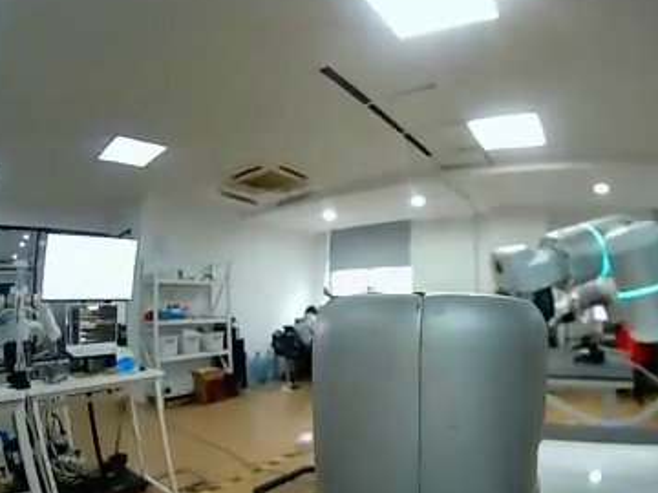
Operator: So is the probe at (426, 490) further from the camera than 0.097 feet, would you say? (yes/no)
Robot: Yes.
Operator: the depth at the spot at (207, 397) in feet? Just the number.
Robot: 13.9
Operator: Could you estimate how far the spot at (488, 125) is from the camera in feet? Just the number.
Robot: 9.9
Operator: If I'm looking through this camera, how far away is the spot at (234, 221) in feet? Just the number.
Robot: 18.2
